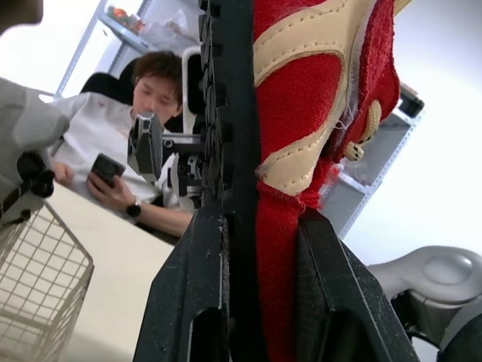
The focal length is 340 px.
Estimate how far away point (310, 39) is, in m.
0.08
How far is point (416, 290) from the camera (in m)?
0.29
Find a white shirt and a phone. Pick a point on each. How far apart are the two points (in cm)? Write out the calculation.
White shirt: pixel (100, 120), depth: about 111.5 cm
Phone: pixel (106, 167), depth: about 88.0 cm
Difference across the image: about 19.9 cm
Depth difference = 111.5 - 88.0 = 23.5 cm
Straight-line distance = sqrt(difference across the image^2 + depth difference^2) = sqrt(19.9^2 + 23.5^2) = 30.8 cm
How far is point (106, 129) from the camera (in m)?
1.10
